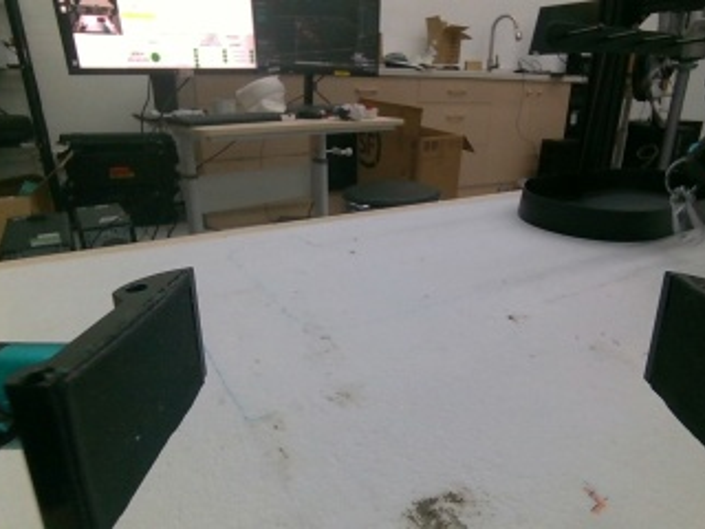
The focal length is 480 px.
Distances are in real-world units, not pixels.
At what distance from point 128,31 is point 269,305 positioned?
5.130ft

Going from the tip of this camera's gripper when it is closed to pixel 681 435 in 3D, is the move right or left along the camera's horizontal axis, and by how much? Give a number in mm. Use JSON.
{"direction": "right", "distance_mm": 129}

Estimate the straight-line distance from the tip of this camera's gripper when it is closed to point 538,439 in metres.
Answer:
0.13

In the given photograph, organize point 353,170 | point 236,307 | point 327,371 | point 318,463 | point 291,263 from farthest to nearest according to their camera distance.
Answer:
point 353,170 > point 291,263 > point 236,307 > point 327,371 > point 318,463

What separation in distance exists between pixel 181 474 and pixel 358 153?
2.19 m

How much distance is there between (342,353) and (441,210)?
1.063 ft

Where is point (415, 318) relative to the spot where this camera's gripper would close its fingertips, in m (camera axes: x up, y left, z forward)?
(-0.028, -0.026, 0.199)

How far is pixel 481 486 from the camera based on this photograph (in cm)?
17.6

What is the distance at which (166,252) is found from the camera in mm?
430

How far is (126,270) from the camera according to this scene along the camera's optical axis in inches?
15.28

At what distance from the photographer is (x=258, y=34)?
172.2cm

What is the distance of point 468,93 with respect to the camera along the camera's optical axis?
8.372 feet

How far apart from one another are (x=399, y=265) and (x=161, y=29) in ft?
5.06

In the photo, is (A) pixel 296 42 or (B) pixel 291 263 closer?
(B) pixel 291 263

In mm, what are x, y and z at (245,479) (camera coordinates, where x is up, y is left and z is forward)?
(-80, 40, 180)

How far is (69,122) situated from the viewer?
236.8 cm

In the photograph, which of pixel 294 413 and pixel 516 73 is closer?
pixel 294 413

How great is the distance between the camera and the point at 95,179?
195.4 cm

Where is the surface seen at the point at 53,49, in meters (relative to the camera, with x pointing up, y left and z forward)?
(0.990, 1.372, 2.261)

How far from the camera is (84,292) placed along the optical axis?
0.35m

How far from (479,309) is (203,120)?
4.716ft

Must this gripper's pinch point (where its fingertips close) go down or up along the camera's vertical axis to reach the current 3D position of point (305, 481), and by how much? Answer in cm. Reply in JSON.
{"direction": "down", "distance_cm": 7.3}

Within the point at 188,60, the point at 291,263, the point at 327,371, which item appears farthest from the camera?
the point at 188,60

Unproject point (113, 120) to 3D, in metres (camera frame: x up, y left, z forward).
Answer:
(0.717, 1.184, 2.427)

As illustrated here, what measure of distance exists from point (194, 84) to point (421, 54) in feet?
4.69

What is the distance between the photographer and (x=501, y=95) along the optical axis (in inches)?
103.78

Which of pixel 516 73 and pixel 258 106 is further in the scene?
pixel 516 73
